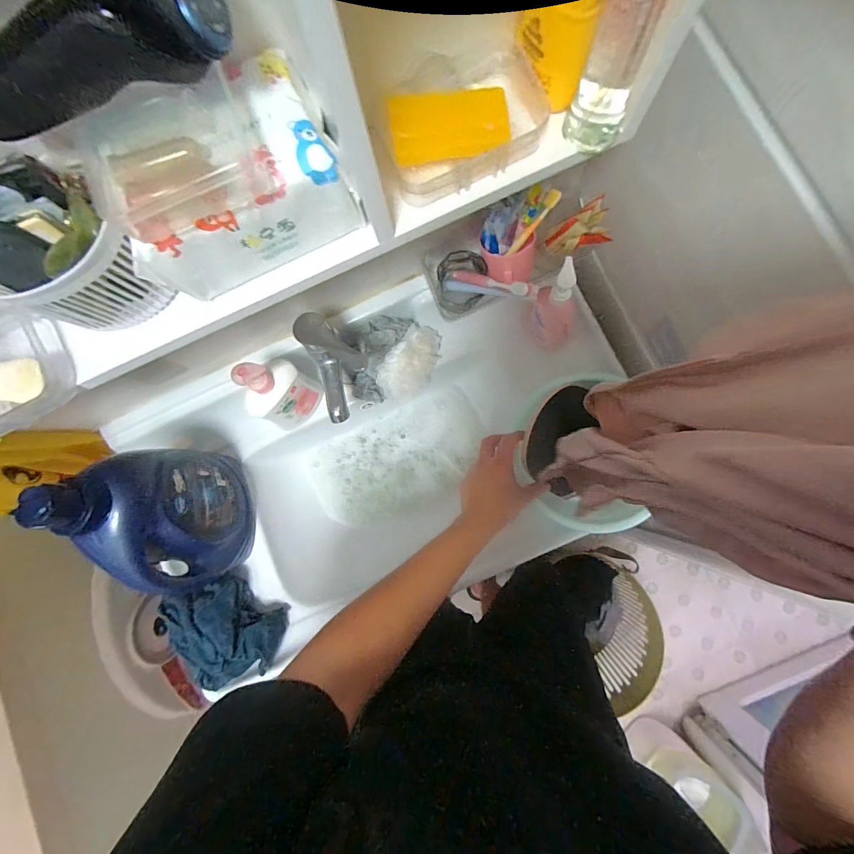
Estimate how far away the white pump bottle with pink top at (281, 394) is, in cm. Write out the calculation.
Edges: (236, 384), (319, 384)
Physical size ≈ 12.4 cm
Size in pixels = 319 − 236 = 83 px
Focal length ≈ 400 px
Distance = focal length × physical size / size in pixels = 400 × 12.4 / 83 = 59.8 cm
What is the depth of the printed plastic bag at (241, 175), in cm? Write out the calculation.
Edges: (110, 220), (322, 121)
Physical size ≈ 16.6 cm
Size in pixels = √((322 − 110)² + (220 − 121)²) = 234 px
Distance = focal length × physical size / size in pixels = 400 × 16.6 / 234 = 28.4 cm
